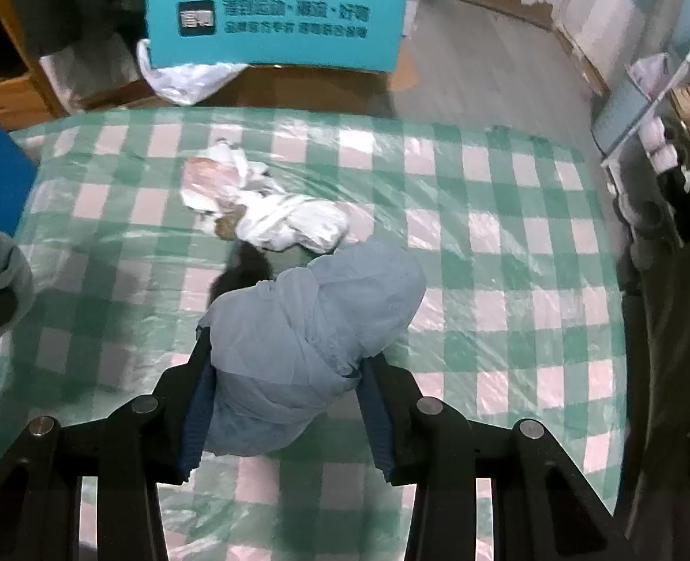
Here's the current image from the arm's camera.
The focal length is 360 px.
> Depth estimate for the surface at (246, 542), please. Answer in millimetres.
192
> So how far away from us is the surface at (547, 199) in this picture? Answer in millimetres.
317
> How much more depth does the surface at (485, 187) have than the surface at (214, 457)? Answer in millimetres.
96
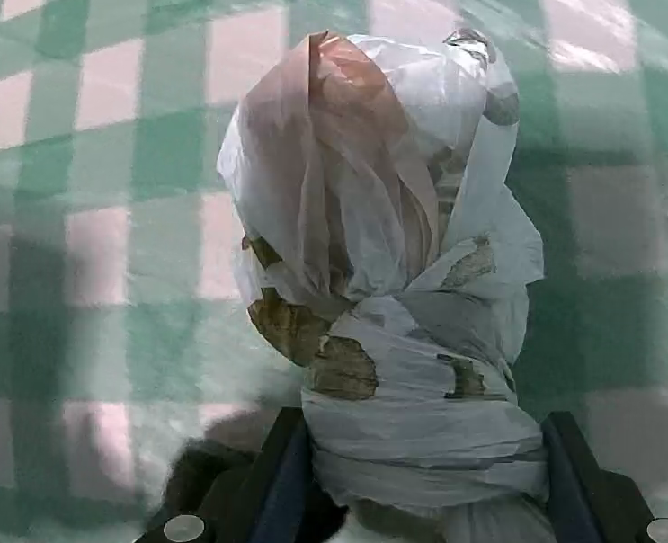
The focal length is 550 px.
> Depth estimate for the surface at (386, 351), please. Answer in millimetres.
100
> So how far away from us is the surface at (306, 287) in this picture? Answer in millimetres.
118
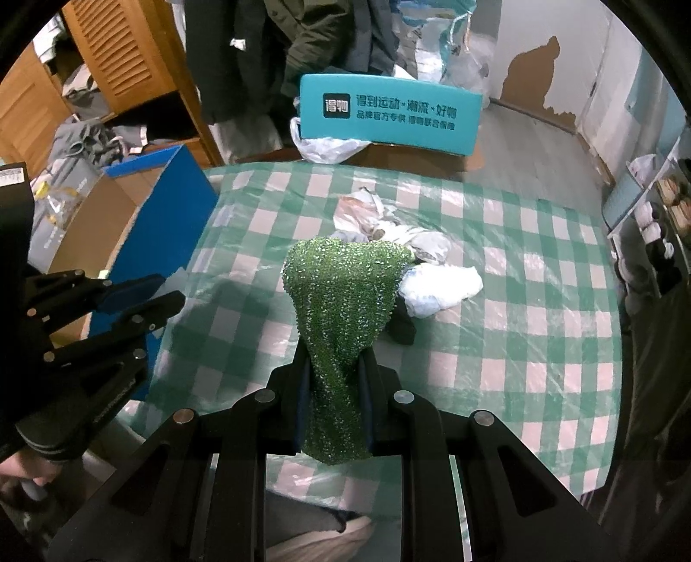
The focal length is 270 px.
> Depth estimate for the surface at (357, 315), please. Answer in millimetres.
106
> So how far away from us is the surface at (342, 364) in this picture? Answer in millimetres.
104
